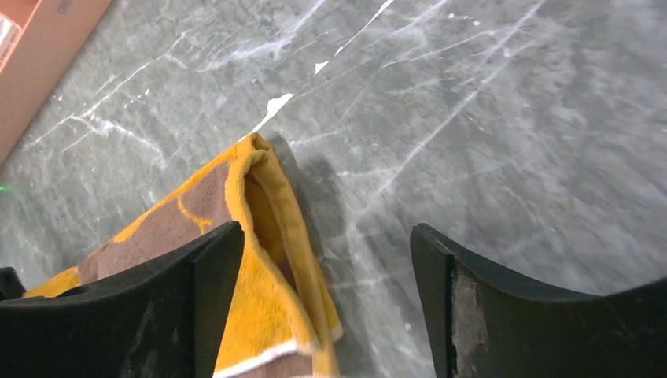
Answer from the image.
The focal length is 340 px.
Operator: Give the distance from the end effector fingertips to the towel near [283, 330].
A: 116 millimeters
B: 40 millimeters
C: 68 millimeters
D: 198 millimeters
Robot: C
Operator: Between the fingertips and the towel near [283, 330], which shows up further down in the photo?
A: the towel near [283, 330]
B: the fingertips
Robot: A
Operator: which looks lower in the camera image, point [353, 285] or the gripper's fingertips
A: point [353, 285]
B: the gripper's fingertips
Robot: A
